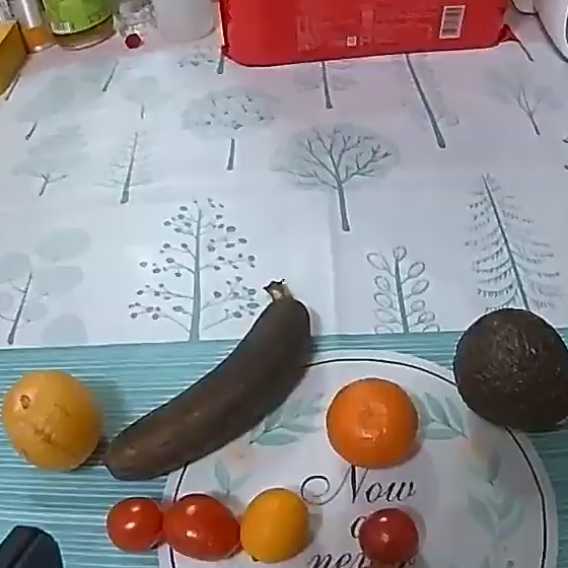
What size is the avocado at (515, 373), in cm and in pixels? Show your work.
Physical size: about 6.9 cm
Edge pixels: (486, 315), (545, 433)
Size in the image = sqrt((545 - 486)^2 + (433 - 315)^2) = 132 px
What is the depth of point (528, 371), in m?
0.296
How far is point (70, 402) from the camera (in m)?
0.299
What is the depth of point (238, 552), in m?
0.296
